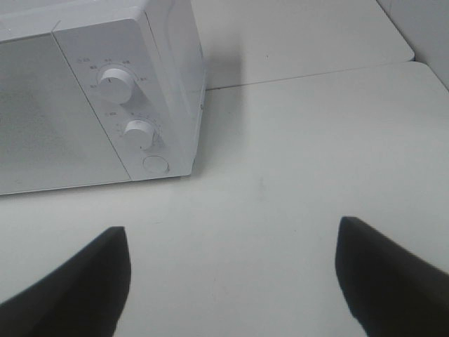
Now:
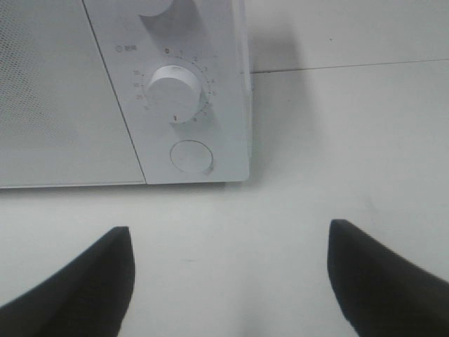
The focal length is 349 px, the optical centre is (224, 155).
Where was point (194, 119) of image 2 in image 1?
[153, 145]
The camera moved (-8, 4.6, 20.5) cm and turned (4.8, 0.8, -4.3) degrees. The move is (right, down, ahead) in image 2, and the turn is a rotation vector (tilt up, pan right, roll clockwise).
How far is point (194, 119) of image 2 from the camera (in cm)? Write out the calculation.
Match in image 1: (153, 145)
Lens distortion: small
Corrected for the turn = (153, 145) rotated by (-4.8, -0.8, 4.3) degrees = (148, 169)
Shift in y = 169 − 119 = 50 px
Pixels from centre = 169 − 155 = 14 px
Depth = (focal length × move down − pixels from centre × move ahead) ÷ shift = (349 × 4.6 − 14 × 20.5) ÷ 50 = (1605.4 − 287) ÷ 50 = 1318.4 ÷ 50 = 26.4 cm
